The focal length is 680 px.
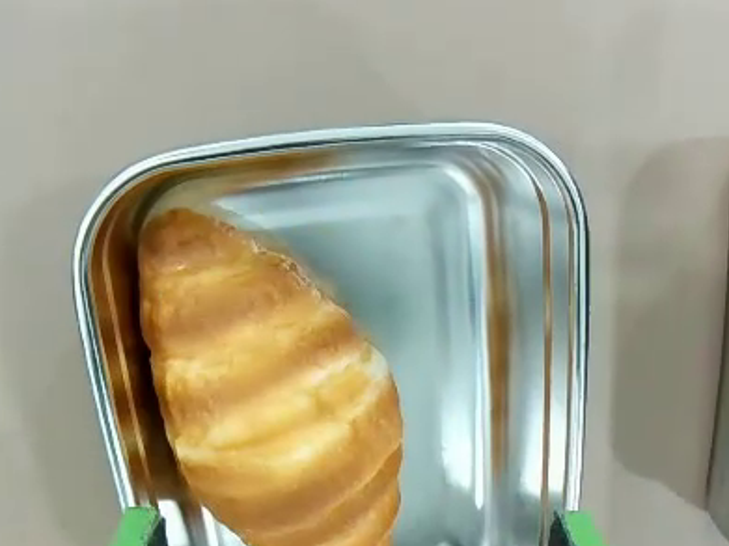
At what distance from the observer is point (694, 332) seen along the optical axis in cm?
24.3

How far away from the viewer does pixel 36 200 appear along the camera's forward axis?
19.8 cm

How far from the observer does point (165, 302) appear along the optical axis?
6.93 inches

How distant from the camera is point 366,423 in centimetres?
18.3

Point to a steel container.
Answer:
[562,358]

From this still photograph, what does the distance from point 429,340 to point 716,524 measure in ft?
0.518

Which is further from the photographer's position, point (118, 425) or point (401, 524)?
point (401, 524)

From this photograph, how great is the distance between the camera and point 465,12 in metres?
0.206

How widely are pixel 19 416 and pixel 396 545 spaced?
0.146 metres

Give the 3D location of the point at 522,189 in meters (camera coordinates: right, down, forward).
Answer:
(0.044, -0.024, 0.182)

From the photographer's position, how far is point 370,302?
219 millimetres

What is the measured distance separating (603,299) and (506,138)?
10.0 centimetres

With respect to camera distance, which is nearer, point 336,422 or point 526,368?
point 336,422

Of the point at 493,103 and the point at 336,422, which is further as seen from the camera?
the point at 493,103

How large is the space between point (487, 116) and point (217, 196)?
90mm

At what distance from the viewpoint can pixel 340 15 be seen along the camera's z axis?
201mm

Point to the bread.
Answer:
[271,405]

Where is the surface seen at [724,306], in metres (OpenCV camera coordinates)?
(0.143, 0.011, 0.243)

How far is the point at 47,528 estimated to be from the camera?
22.1 centimetres
